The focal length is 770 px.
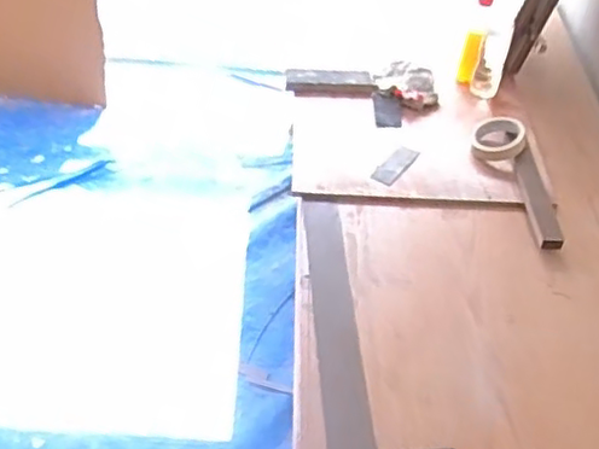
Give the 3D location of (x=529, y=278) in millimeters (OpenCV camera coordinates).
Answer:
(353, 85, 1188)

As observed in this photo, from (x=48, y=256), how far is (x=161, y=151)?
0.50m

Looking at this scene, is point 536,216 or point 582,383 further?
point 536,216

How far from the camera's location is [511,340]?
1.10 metres

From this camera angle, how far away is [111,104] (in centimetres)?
247.6

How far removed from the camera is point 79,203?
7.035 ft

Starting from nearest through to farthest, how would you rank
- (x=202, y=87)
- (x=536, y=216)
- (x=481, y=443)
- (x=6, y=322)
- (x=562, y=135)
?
(x=481, y=443)
(x=536, y=216)
(x=562, y=135)
(x=6, y=322)
(x=202, y=87)

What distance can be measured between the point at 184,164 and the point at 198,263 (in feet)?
1.39

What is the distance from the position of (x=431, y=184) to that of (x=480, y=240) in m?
0.15

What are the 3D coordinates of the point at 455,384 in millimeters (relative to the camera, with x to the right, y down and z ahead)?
(212, 219, 1036)

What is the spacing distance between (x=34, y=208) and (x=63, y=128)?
0.38m

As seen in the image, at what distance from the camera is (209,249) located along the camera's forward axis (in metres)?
2.08

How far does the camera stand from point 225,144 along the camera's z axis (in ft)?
8.03

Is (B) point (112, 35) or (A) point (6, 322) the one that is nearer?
(A) point (6, 322)

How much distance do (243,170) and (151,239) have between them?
418 mm

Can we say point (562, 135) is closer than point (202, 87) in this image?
Yes

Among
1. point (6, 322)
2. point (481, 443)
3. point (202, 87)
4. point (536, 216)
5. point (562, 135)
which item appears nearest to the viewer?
point (481, 443)

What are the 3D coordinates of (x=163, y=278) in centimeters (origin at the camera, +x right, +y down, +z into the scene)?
(-35.8, 14.3, 200.5)

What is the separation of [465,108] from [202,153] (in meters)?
1.07

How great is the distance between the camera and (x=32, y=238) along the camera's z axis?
2067 millimetres

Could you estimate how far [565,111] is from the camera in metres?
1.51

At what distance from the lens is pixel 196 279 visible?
1998 millimetres

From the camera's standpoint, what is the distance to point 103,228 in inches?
82.99
